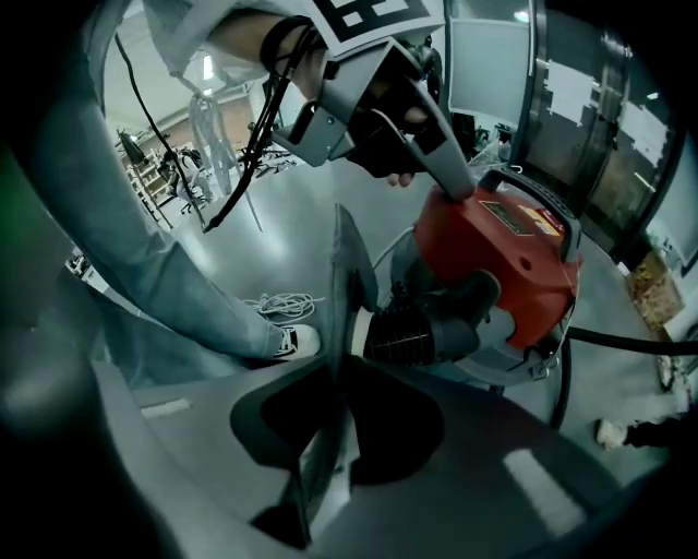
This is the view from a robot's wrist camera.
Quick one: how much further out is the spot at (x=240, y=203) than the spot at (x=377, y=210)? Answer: 44.0 centimeters
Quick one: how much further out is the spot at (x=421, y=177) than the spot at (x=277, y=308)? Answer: 68.8 centimeters
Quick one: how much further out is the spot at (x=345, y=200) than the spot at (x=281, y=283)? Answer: 41.7 centimeters
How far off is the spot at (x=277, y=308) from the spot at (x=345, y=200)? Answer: 91.4 centimeters
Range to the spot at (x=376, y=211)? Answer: 101.9 centimeters
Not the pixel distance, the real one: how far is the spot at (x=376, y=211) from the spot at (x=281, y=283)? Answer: 72.7 centimeters
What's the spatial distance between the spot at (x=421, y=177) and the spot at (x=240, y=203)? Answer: 180.5 centimeters
